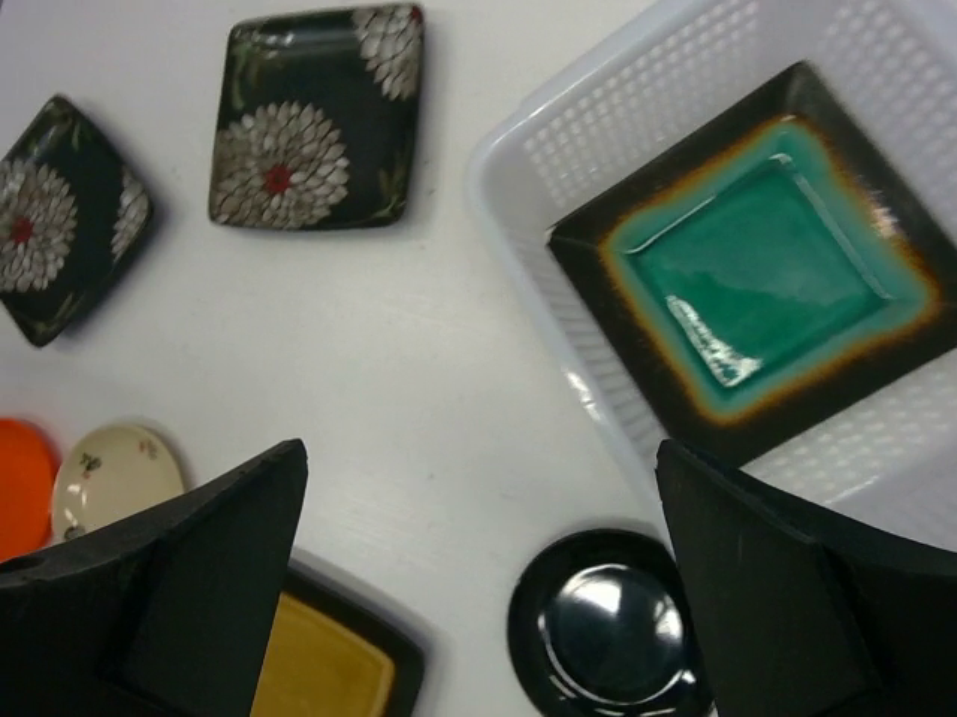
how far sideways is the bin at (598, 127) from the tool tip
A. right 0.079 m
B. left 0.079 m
A
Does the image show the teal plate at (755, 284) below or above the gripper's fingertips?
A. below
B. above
B
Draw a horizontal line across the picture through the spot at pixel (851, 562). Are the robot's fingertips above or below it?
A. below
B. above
B
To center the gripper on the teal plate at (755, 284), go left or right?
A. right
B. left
A
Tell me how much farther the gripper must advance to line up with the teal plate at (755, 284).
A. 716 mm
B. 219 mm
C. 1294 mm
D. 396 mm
B
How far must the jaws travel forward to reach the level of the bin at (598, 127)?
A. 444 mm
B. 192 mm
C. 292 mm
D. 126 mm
C
